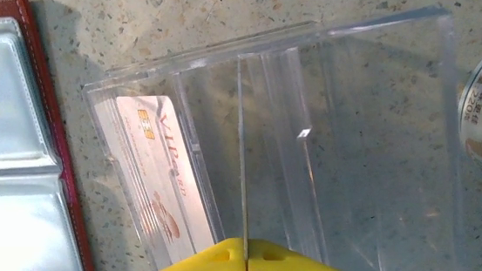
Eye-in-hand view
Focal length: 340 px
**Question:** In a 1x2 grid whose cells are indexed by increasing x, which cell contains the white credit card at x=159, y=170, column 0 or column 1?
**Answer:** column 0

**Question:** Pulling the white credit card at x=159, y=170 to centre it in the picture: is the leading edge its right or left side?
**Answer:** right

